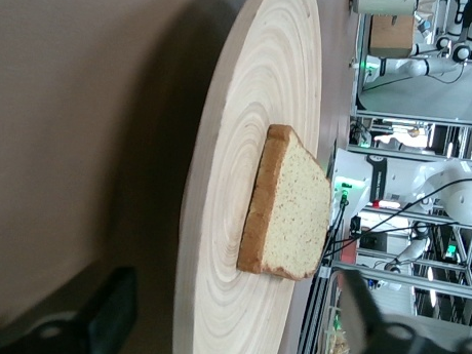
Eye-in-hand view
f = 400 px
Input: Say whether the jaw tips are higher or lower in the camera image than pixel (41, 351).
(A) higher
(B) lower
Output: A
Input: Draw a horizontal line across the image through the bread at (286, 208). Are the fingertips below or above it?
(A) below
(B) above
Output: A
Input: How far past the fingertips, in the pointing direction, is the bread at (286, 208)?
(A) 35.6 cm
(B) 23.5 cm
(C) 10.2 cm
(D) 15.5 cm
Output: D
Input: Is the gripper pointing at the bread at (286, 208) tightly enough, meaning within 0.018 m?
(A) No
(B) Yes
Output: A
